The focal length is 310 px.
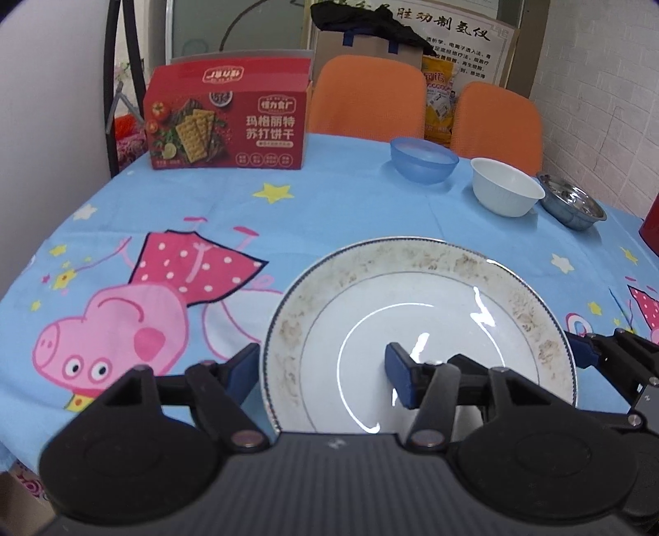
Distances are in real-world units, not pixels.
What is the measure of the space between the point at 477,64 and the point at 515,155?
0.587m

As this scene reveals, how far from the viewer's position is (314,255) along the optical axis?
0.269 m

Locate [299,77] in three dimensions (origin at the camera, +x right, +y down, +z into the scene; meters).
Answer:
(-0.051, -0.246, 0.325)

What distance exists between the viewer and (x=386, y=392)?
0.154 metres

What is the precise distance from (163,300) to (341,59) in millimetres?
915

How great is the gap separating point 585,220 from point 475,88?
704 millimetres

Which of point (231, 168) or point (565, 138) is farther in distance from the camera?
point (565, 138)

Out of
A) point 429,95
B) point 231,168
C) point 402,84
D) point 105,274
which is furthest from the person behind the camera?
point 429,95

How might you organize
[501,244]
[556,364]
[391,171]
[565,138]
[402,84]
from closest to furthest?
[556,364]
[501,244]
[391,171]
[402,84]
[565,138]

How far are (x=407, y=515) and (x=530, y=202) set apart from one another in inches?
15.78

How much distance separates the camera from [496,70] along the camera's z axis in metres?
1.071

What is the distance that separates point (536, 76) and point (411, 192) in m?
1.339

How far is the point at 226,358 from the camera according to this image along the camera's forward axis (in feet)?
0.593

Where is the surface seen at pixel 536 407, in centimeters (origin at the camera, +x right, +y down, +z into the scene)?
(5.2, 3.5, 6.3)

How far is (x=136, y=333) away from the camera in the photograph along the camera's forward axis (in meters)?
0.183

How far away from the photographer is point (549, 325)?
158 mm

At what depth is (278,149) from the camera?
37.5 cm

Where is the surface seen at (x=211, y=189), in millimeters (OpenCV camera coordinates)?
(-157, -104, 342)

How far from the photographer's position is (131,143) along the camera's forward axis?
1.102 metres

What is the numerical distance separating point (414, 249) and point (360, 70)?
85.9 cm

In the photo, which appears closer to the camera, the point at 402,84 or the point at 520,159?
the point at 402,84

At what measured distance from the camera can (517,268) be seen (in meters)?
0.292

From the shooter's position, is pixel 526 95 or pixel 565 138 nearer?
pixel 565 138
